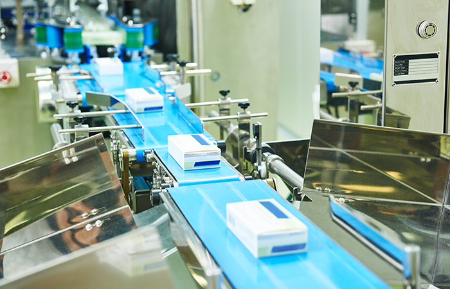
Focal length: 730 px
[request] I'm curious how wide the white cardboard box at pixel 267,228 is. Use centimetres.
[reply] 8
[request] How long is the metal label plate on wall physically in centimetres?
[reply] 10
[request] Which has the larger distance to the camera, the white cardboard box at pixel 267,228 or the metal rod at pixel 101,128?
[reply] metal rod
[request] How big is the metal rod at pixel 101,128 along its longest side in centimetres?
[reply] 16
